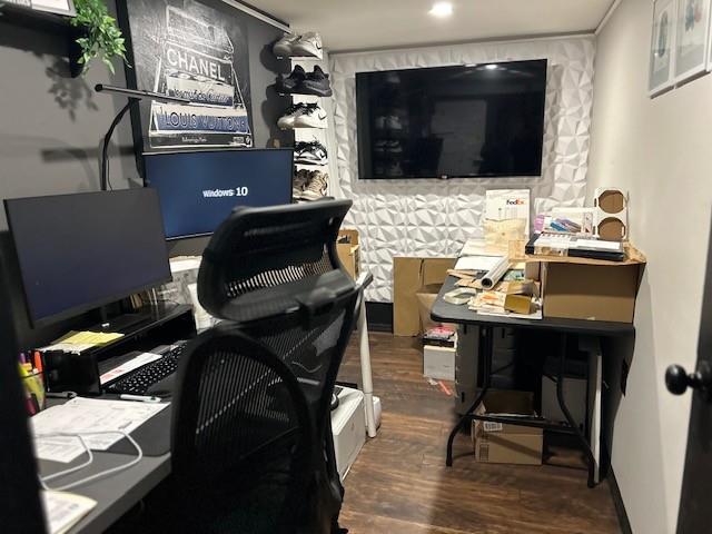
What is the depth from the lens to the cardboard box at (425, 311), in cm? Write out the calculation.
Opposite edges: (428, 285), (424, 332)
Real span across the line of sight ≈ 36.0 cm
Apparent span = √((428 - 424)² + (332 - 285)²) = 47 px
Focal length ≈ 520 px
Distance from the camera = focal length · real span / apparent span = 520 · 36.0 / 47 = 398.3 cm
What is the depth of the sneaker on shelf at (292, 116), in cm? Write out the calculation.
Opposite edges: (279, 128), (303, 105)
Real span across the line of sight ≈ 20.5 cm
Apparent span = √((303 - 279)² + (128 - 105)²) = 33 px
Distance from the camera = focal length · real span / apparent span = 520 · 20.5 / 33 = 323.0 cm
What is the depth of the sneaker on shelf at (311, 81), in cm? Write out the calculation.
Opposite edges: (294, 91), (332, 91)
Real span across the line of sight ≈ 23.4 cm
Apparent span = 332 - 294 = 38 px
Distance from the camera = focal length · real span / apparent span = 520 · 23.4 / 38 = 320.2 cm
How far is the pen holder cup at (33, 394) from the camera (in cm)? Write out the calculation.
Opposite edges: (30, 374), (37, 413)
Real span across the line of sight ≈ 10.9 cm
Apparent span = √((37 - 30)² + (413 - 374)²) = 40 px
Distance from the camera = focal length · real span / apparent span = 520 · 10.9 / 40 = 141.7 cm
